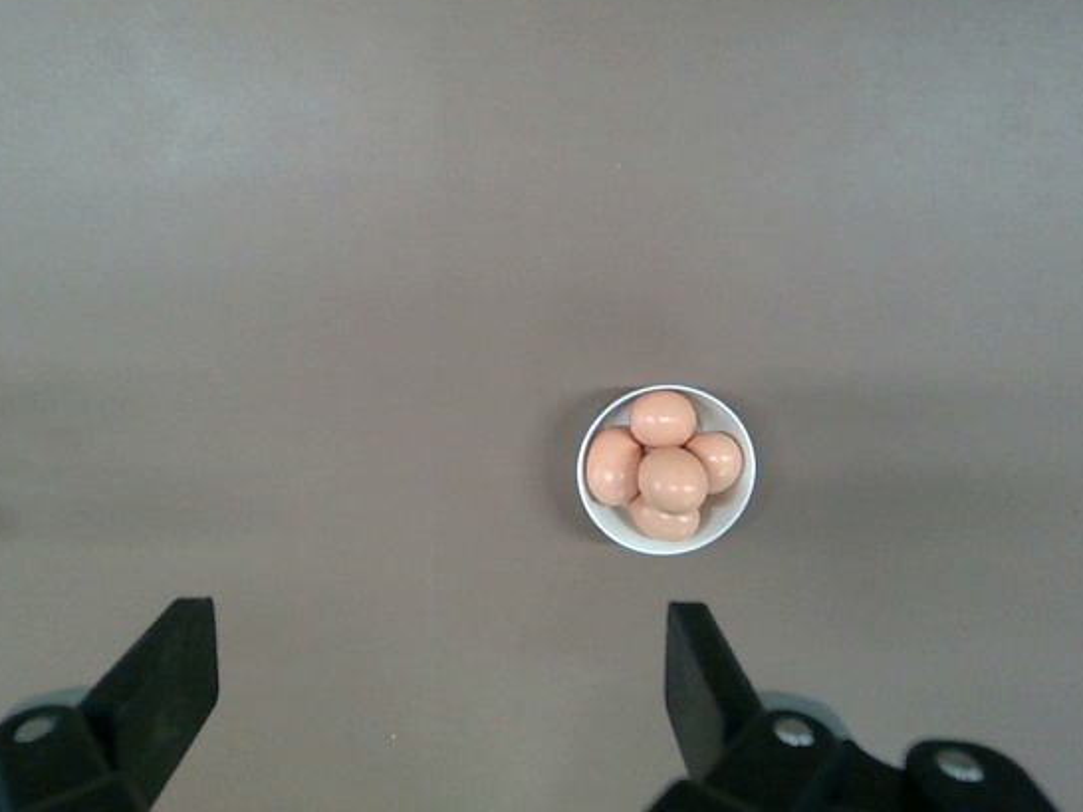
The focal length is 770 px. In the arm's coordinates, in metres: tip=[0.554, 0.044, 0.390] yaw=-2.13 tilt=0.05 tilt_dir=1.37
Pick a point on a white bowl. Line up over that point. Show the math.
White bowl: at (742, 477)
Where the gripper would land: (501, 350)
Gap right in the picture ≈ 0.162 m
Gap up in the picture ≈ -0.082 m
Picture right, in the arm's axes = (cos(yaw), sin(yaw)) = (cos(-2.13), sin(-2.13)) = (-0.531, -0.848)
Picture up, in the arm's axes = (-sin(yaw), cos(yaw)) = (0.848, -0.531)
Move = gap right · picture right + gap up · picture up = 0.162 · (-0.531, -0.848) + (-0.082) · (0.848, -0.531) = (-0.156, -0.094) m
Target = tip + move = (0.554, 0.044) + (-0.156, -0.094) = (0.398, -0.050) m
Length of the move = √((-0.156)² + (-0.094)²) = 0.182 m
Lined up to begin with (within 0.02 m)? 0.182 ≥ 0.02, so no
